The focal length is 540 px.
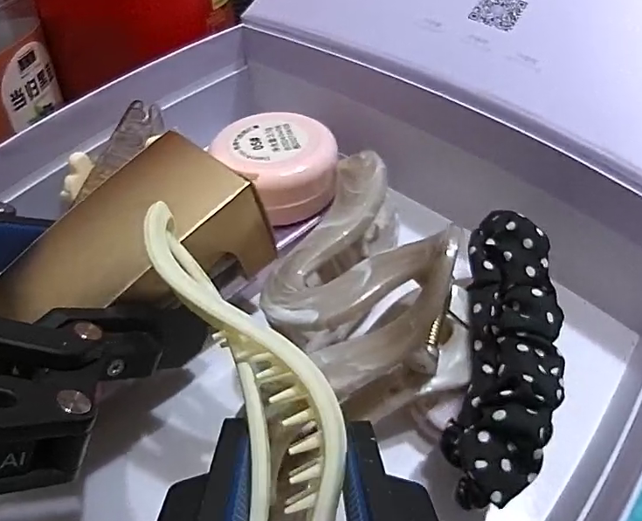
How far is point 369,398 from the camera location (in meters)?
0.138

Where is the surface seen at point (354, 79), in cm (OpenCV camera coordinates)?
(1.4, -7.4, 21.1)

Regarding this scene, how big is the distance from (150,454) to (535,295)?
124 mm

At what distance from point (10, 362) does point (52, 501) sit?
6.9cm

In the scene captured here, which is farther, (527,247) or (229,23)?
(229,23)

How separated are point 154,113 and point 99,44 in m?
0.066

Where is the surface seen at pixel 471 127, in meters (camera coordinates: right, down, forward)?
(0.055, -0.049, 0.187)

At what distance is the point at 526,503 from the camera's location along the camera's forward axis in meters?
0.139

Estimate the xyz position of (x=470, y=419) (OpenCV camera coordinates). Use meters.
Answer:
(0.039, 0.041, 0.132)

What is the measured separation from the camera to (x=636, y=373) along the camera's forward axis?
15.2 centimetres

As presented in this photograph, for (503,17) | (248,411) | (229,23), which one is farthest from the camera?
(229,23)

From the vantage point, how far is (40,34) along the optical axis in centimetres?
21.9

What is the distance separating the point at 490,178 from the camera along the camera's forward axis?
0.634 ft

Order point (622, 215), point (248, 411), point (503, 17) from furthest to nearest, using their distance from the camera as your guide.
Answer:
point (503, 17)
point (622, 215)
point (248, 411)

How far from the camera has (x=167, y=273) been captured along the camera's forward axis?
4.65 inches

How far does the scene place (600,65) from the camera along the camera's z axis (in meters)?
0.167

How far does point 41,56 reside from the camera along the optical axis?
22.2cm

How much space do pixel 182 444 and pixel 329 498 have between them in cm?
7.0

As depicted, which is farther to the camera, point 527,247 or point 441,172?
point 441,172

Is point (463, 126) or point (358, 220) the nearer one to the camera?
point (358, 220)

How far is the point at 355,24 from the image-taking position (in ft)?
0.689

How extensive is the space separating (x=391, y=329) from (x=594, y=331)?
0.096 m

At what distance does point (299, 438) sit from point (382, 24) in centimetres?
16.7
